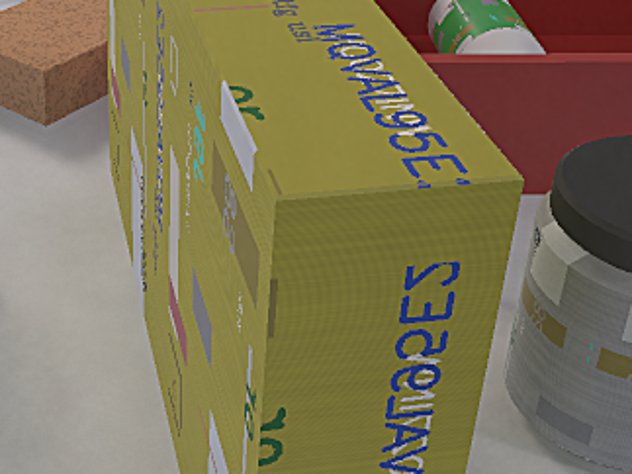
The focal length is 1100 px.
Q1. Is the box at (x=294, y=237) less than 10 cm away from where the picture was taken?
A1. no

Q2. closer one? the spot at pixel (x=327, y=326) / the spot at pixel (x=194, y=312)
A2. spot at pixel (x=327, y=326)

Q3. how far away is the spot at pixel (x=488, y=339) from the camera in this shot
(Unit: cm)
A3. 25.8

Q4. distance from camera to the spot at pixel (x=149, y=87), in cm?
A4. 38.8

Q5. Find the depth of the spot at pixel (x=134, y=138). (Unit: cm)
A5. 45.0

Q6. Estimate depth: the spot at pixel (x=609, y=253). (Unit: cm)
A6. 38.0

